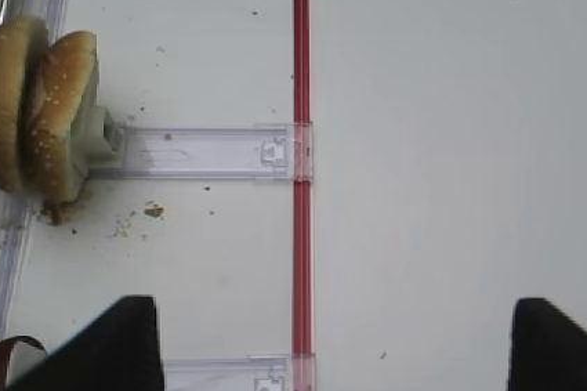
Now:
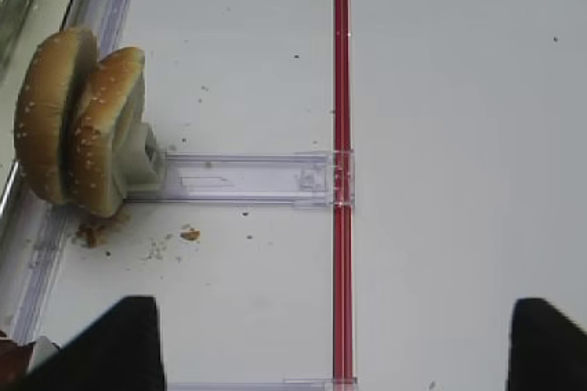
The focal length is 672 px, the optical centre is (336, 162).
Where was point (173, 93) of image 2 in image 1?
[129, 55]
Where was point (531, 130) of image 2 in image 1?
[487, 97]
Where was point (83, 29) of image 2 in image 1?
[31, 20]
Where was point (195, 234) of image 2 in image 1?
[159, 210]
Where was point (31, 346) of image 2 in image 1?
[9, 344]
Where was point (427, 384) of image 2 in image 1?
[378, 355]
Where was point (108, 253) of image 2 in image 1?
[74, 231]
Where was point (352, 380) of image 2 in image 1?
[311, 355]
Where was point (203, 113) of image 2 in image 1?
[161, 79]
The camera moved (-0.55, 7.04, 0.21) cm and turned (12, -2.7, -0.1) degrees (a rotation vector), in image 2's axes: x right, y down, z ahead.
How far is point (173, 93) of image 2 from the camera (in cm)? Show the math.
In image 1: (129, 55)
Lens distortion: small
Without the rotation = (129, 55) rotated by (-12, 2.7, 0.1) degrees = (165, 197)
Shift in y = 197 - 93 = 104 px
Pixels from centre = 197 - 162 = 35 px
Depth = (focal length · move down - pixels from centre · move ahead) / shift = (672 · 7.04 - 35 · 0.21) / 104 = (4730.88 - 7.35) / 104 = 4723.53 / 104 = 45.4 cm
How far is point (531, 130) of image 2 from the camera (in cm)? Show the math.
In image 1: (487, 97)
Lens distortion: small
Without the rotation = (487, 97) rotated by (-12, 2.7, 0.1) degrees = (521, 239)
Shift in y = 239 - 130 = 109 px
Pixels from centre = 239 - 162 = 77 px
Depth = (focal length · move down - pixels from centre · move ahead) / shift = (672 · 7.04 - 77 · 0.21) / 109 = (4730.88 - 16.17) / 109 = 4714.71 / 109 = 43.3 cm
